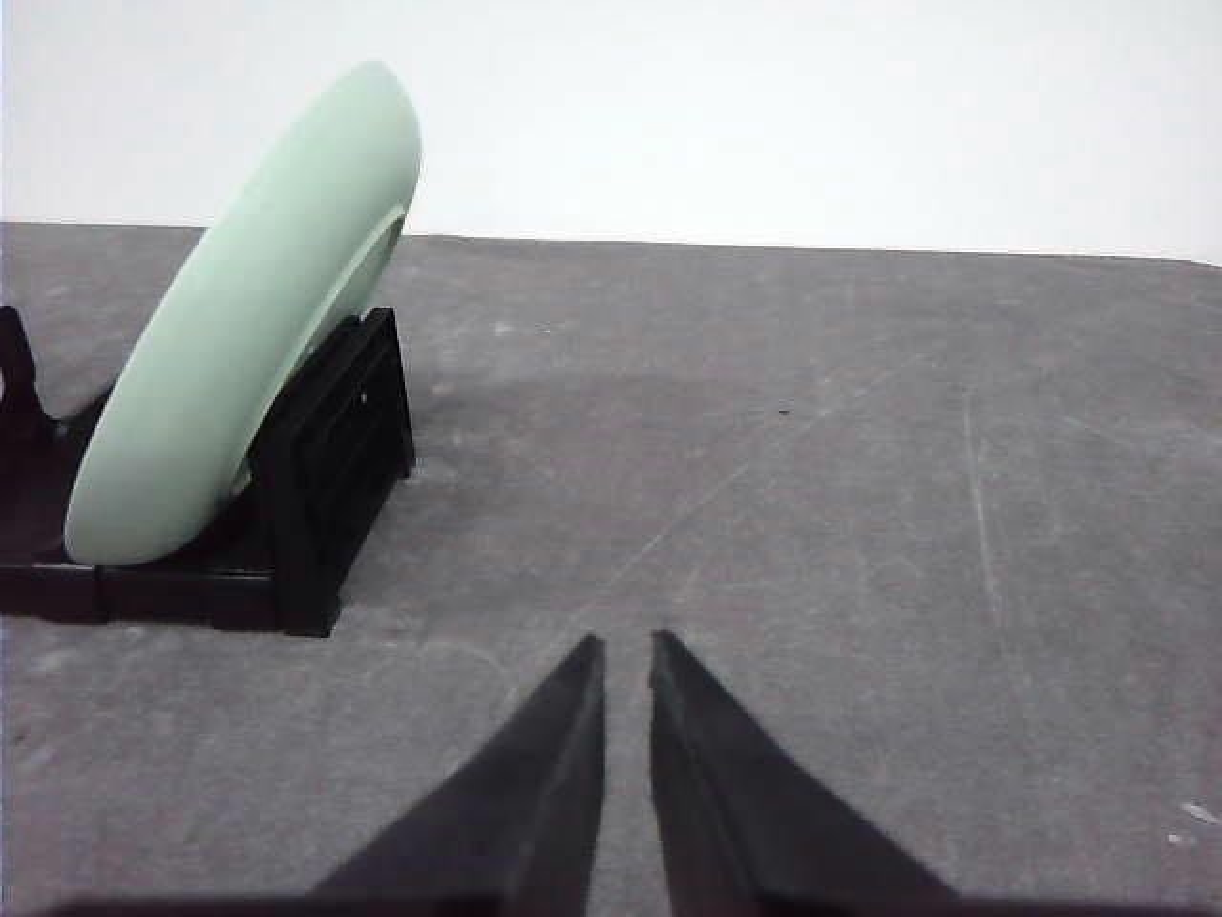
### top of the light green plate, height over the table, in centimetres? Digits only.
17.1

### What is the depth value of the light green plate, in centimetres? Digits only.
23.3

